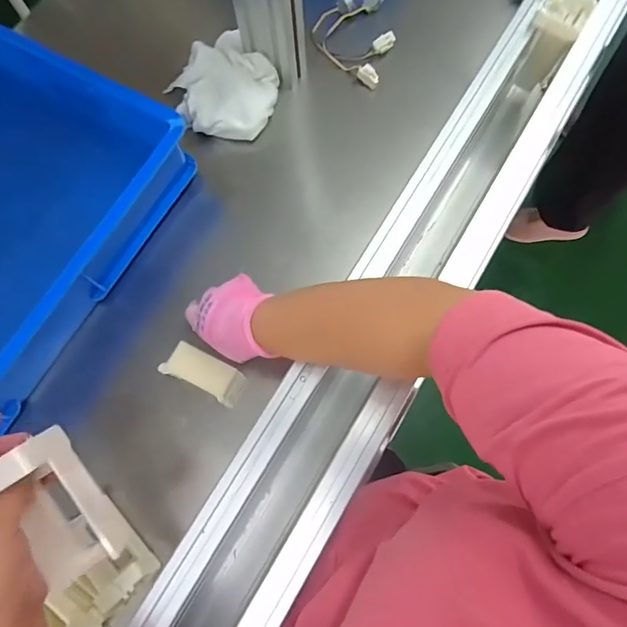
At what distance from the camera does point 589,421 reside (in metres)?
0.196

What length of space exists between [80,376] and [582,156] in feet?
3.804

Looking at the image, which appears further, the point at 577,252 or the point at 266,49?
the point at 577,252

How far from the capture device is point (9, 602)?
281 millimetres

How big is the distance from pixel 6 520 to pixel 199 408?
0.312 metres

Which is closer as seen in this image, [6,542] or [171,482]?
[6,542]

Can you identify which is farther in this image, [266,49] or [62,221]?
[62,221]

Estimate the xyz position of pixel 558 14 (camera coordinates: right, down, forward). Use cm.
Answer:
(27.6, -33.7, 52.4)

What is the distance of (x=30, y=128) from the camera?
71.5 centimetres

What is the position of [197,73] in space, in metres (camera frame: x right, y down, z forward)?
(-0.163, -0.338, 0.654)

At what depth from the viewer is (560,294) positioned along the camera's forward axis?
138.3cm

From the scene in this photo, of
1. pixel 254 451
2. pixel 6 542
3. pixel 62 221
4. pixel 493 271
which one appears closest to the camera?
pixel 6 542

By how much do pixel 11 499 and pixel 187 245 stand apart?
1.330 ft

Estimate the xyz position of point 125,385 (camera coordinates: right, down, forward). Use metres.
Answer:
(-0.240, 0.091, 0.594)

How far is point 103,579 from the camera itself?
0.470 metres

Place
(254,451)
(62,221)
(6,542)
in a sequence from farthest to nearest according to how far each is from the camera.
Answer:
(62,221) → (254,451) → (6,542)

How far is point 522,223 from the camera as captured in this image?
135.9cm

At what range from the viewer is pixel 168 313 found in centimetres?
62.3

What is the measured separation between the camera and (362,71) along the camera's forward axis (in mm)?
658

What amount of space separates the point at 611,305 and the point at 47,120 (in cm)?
150.0

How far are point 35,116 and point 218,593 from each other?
710 millimetres

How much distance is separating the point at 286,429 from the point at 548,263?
1238mm

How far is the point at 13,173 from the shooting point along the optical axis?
72.9 cm
